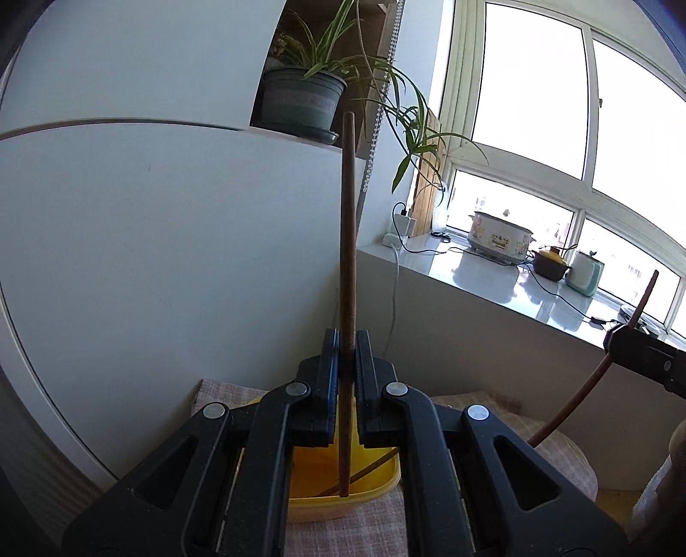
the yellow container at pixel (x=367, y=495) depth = 15cm.
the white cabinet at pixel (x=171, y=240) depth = 25cm.
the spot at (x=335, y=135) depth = 42cm.
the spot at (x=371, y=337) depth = 62cm.
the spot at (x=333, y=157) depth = 44cm.
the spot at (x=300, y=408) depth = 8cm.
